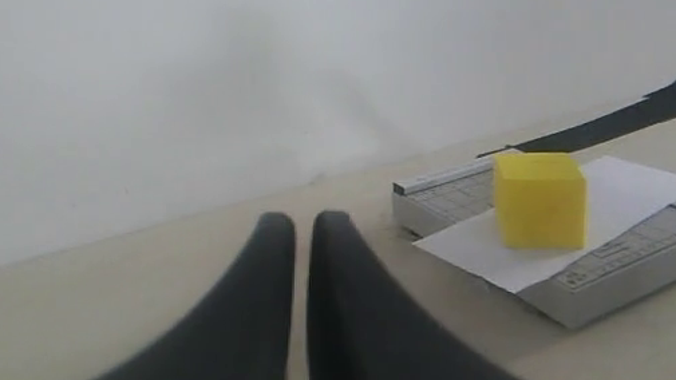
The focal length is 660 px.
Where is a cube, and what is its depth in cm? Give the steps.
Position in the image: (540, 200)
Edge pixels: (540, 153), (540, 249)
Apparent size = 249 - 153 = 96 px
True size ~ 8.1 cm
Depth = focal length * true size / apparent size = 660 * 8.1 / 96 = 55.7 cm
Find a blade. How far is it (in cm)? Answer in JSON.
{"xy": [633, 115], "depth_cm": 60.9}
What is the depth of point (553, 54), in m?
0.918
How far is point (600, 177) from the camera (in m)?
0.653
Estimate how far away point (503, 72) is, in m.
0.883
